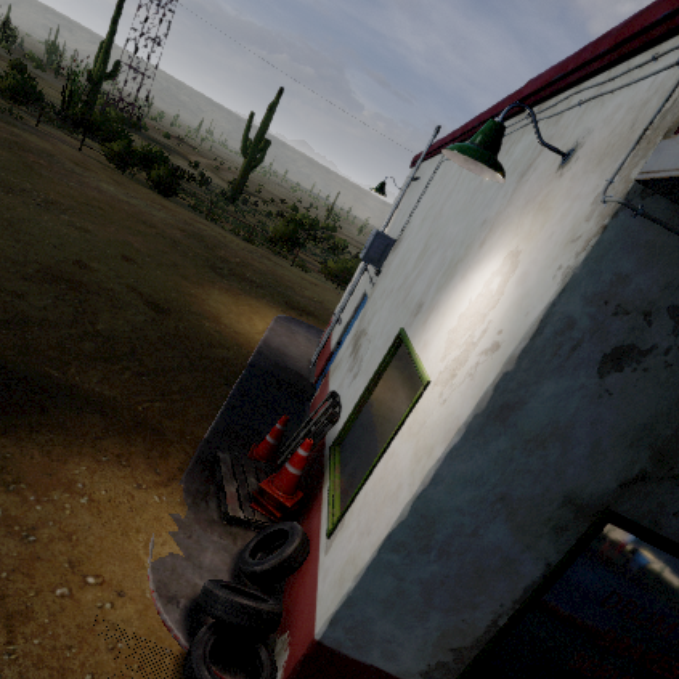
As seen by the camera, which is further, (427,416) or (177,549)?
(177,549)

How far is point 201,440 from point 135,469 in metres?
1.38

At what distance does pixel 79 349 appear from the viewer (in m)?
6.97

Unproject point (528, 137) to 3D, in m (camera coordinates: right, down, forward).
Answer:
(1.55, -1.67, 4.72)

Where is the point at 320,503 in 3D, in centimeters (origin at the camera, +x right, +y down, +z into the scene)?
(-21, 166, 504)

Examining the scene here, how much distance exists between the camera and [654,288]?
2.77m

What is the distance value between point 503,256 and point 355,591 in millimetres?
2482

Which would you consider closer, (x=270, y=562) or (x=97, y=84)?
(x=270, y=562)

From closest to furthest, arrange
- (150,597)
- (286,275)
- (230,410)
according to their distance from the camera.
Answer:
(150,597) < (230,410) < (286,275)

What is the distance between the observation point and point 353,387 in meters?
6.38

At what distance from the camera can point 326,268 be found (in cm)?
2869

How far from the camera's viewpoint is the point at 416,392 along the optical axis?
4.19 meters

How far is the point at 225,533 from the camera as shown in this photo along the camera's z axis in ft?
16.4

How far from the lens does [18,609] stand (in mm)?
3151

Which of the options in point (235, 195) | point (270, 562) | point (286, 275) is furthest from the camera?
point (235, 195)

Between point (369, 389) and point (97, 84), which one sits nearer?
point (369, 389)

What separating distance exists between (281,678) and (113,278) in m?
8.86

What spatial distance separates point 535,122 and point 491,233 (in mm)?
919

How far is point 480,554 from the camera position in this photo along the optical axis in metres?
3.15

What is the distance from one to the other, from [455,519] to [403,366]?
2.02 metres

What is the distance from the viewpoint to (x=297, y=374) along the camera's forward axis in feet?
34.9

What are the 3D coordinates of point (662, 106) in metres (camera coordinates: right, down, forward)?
(1.50, -1.08, 2.75)

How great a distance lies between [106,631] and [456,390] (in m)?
3.00
